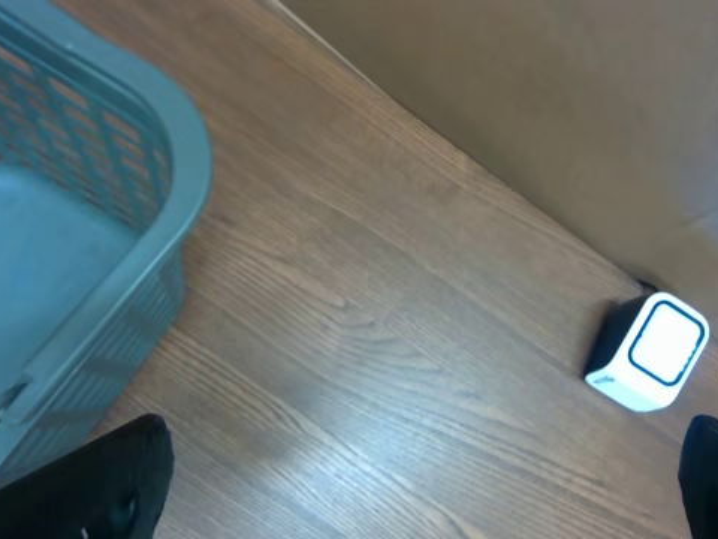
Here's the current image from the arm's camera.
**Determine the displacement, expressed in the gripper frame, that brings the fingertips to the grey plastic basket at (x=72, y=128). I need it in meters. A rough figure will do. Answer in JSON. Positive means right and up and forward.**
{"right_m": -0.23, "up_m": 0.02, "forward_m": 0.26}

